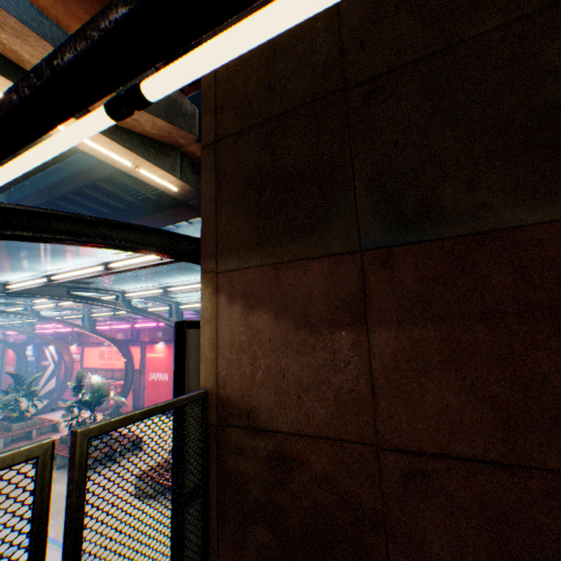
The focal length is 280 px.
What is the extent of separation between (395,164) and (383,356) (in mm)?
1533

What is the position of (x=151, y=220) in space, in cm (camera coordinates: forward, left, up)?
(2145, 989, 459)

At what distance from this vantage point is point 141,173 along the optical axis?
12.4 metres

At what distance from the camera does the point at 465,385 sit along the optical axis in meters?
1.89

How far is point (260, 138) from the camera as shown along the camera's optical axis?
9.59 ft

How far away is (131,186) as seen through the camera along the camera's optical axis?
19.0 metres

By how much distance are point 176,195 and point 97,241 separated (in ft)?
40.3

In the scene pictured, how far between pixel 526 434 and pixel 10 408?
74.1 ft

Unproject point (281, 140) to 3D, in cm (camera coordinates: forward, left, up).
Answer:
(280, -1, 140)

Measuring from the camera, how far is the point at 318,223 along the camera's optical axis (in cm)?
251

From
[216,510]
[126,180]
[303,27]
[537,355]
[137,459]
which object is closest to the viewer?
[537,355]

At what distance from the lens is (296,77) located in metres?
2.82

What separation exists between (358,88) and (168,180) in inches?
492

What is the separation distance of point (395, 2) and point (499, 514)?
13.0ft

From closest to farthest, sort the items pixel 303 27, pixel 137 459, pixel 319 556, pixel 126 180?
pixel 319 556 < pixel 303 27 < pixel 137 459 < pixel 126 180

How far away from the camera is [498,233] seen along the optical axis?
6.27 feet

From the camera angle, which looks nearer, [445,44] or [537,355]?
[537,355]

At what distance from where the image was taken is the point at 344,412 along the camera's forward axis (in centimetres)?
221

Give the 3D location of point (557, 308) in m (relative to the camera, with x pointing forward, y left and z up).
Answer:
(1.73, -1.71, -0.17)

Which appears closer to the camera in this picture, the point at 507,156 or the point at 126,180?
the point at 507,156

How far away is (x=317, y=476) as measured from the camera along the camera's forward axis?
88.0 inches

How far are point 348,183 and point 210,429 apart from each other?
104 inches

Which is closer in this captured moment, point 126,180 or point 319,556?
point 319,556
